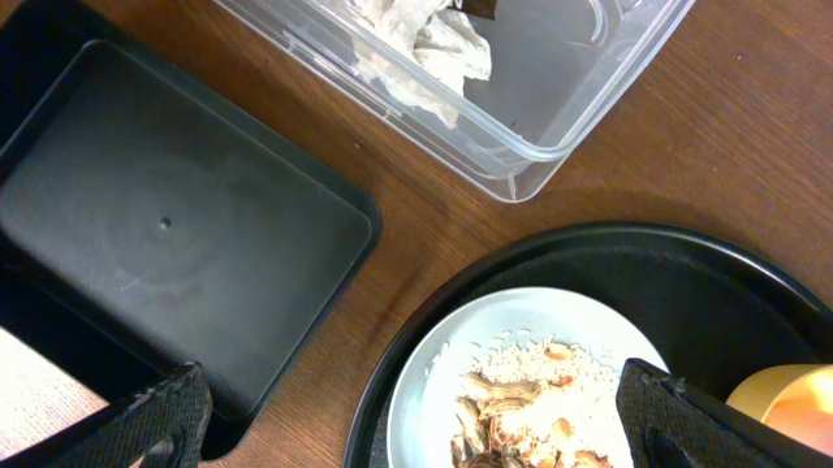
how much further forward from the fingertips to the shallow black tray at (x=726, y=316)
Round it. 17 cm
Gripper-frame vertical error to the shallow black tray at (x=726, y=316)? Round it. down: 11 cm
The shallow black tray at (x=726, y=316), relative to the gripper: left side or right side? right
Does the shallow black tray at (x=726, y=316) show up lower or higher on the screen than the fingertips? higher
